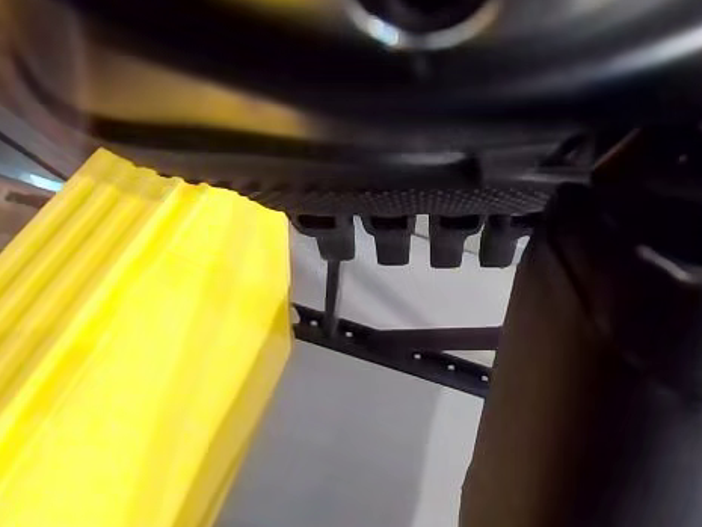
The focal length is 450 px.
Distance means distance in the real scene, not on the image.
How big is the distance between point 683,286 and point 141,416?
0.30 meters

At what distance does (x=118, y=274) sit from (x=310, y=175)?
0.18 m

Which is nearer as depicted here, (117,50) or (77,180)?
(117,50)

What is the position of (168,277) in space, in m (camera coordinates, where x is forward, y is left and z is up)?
(0.263, 0.097, -0.008)

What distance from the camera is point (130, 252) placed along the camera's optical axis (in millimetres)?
223

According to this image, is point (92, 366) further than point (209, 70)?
Yes

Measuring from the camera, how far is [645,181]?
0.05m

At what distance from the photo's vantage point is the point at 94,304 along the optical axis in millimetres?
208

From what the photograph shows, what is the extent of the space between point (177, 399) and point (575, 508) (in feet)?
1.08

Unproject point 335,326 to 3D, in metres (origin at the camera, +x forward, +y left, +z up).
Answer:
(0.688, 0.021, -0.097)

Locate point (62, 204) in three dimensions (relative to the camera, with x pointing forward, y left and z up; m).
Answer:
(0.220, 0.122, 0.024)

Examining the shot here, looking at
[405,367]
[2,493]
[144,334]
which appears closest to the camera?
[2,493]

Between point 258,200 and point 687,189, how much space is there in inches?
2.57

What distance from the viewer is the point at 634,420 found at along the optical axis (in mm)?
40

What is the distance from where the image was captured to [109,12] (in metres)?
0.05

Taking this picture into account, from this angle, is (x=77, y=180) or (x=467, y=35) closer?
(x=467, y=35)

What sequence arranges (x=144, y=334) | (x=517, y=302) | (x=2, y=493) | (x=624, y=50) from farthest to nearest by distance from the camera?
(x=144, y=334), (x=2, y=493), (x=517, y=302), (x=624, y=50)

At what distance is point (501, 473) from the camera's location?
0.192ft

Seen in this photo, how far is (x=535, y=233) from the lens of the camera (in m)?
0.06

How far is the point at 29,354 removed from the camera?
0.624 feet

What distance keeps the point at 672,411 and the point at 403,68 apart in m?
0.04

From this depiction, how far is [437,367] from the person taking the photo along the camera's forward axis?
672 millimetres

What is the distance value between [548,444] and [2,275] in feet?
0.73
